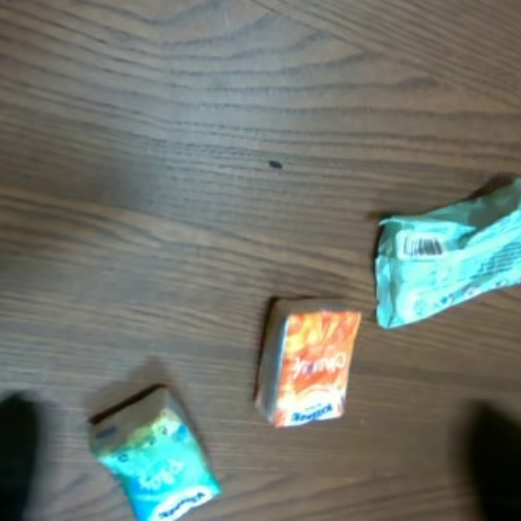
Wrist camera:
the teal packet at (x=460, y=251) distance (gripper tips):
26 cm
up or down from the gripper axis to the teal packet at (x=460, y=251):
down
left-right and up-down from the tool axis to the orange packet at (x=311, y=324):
right by 4 cm, down by 10 cm
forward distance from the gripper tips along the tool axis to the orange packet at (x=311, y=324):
18 cm
